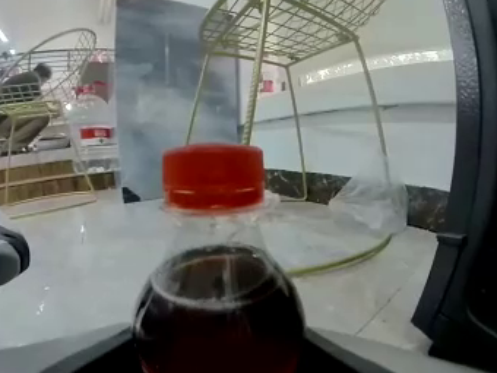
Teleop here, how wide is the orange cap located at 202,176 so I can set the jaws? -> 1.6cm
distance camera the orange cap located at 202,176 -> 5.2cm
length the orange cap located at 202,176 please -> 2.6cm
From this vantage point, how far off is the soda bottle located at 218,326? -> 5.2cm
